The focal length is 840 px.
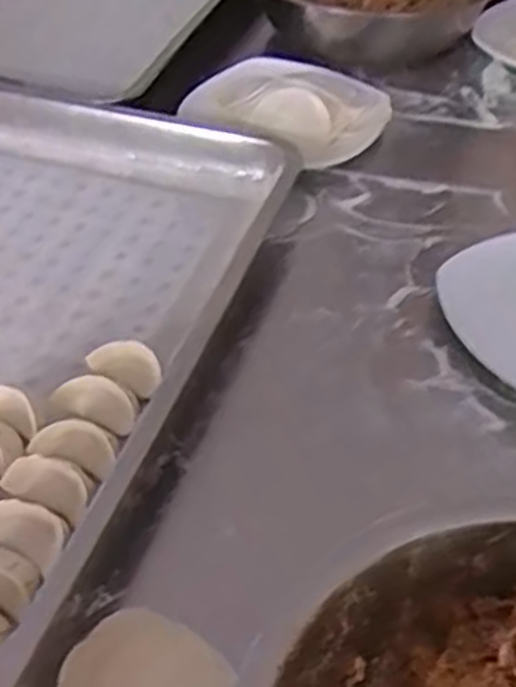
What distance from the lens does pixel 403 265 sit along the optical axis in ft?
2.198

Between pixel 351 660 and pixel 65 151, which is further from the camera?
pixel 65 151

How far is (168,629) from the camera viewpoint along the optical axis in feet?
1.457

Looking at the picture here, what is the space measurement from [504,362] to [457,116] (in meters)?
0.358

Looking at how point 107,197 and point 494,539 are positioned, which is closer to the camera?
point 494,539

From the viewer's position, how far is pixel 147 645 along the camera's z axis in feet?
1.437

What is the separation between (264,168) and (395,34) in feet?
0.886

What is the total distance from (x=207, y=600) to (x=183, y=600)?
0.52 inches

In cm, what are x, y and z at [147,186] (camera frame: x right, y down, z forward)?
(-9.7, -13.7, 72.9)

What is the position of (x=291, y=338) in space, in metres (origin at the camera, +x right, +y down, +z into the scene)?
(0.023, -0.003, 0.614)

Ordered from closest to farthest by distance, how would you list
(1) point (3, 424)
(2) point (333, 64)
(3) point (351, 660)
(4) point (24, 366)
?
(3) point (351, 660) < (1) point (3, 424) < (4) point (24, 366) < (2) point (333, 64)

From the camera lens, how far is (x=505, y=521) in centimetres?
40.4

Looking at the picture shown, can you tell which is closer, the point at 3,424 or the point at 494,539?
the point at 494,539

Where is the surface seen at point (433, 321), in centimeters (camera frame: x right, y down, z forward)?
(12.7, -1.6, 62.4)

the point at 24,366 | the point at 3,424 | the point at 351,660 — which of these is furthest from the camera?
the point at 24,366

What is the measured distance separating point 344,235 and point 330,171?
0.082 metres

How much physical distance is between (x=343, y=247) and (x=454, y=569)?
1.114 ft

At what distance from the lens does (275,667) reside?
34.6cm

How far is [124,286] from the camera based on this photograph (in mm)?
643

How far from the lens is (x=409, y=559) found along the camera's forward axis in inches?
15.64

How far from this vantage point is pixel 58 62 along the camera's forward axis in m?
0.997

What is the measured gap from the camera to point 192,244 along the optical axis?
2.225 ft

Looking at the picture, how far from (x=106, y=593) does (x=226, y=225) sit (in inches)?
13.09
